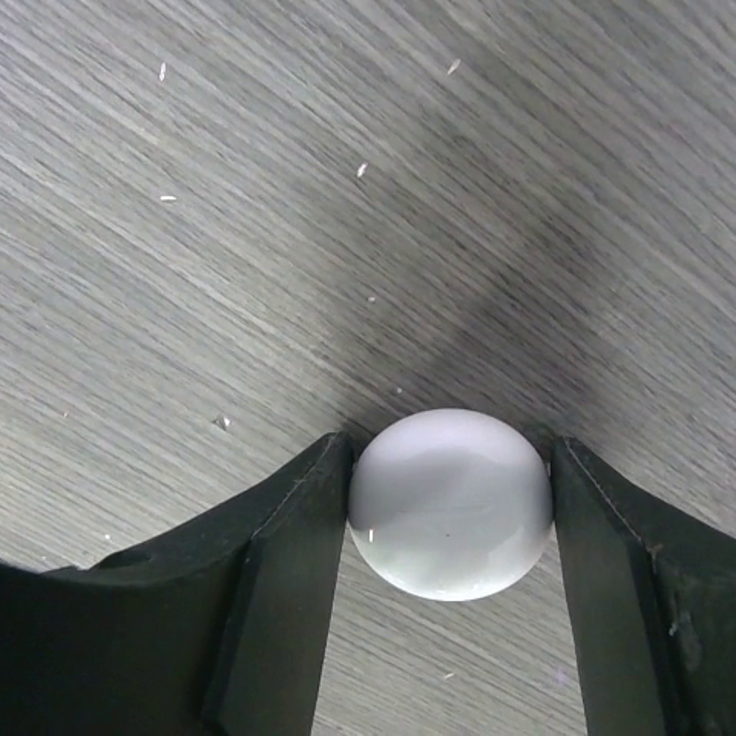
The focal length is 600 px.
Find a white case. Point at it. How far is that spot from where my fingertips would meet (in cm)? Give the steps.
Where the fingertips would meet: at (450, 447), depth: about 14.9 cm
White case: at (450, 503), depth: about 13.5 cm
Forward = object depth - fingertip depth = 13.5 - 14.9 = -1.4 cm
Right of the fingertips: about 0.0 cm
Down from the fingertips: about 1.1 cm
Distance = sqrt(forward^2 + right^2 + down^2) = sqrt((-1.4)^2 + 0.0^2 + 1.1^2) = 1.8 cm
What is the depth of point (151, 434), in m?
0.151
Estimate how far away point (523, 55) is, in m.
0.116
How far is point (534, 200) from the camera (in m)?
0.127
